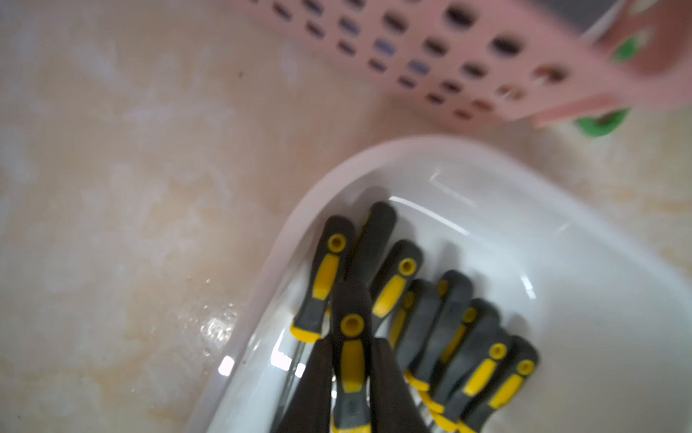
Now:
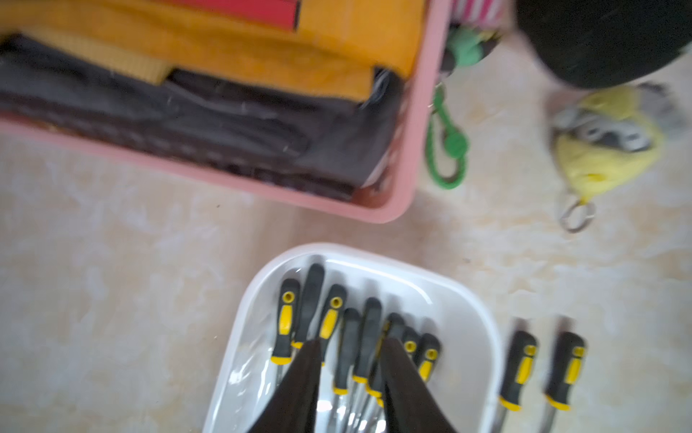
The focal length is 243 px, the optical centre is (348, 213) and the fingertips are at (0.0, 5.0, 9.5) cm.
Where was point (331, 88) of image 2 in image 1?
out of view
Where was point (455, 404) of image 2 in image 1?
out of view
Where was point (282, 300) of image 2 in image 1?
[324, 246]
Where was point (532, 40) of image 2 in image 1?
out of view
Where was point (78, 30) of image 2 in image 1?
out of view
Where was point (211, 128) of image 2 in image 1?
out of view
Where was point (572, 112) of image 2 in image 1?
out of view
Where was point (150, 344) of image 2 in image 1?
[101, 272]
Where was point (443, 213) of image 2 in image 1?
[572, 171]
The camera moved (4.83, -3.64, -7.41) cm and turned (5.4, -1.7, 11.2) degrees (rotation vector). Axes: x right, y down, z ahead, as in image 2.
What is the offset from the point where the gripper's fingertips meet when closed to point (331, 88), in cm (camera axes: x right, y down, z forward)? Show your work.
Same point in image 1: out of view, so can't triangulate
Depth ~ 12.3 cm
Right of the camera ~ -0.9 cm
Down from the camera ~ -5.9 cm
Offset = (right, down, depth) - fingertips = (-0.9, -5.9, 12.3) - (0.0, 5.0, 9.5) = (-0.9, -10.9, 2.8) cm
Between the fingers? no
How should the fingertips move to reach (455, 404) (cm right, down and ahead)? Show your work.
Same point in image 1: out of view, so can't triangulate
Depth ~ 17.6 cm
Right of the camera ~ 7.7 cm
Down from the camera ~ 12.9 cm
Offset = (right, down, depth) - fingertips = (7.7, 12.9, 17.6) - (0.0, 5.0, 9.5) = (7.7, 7.9, 8.1) cm
Between the fingers? no
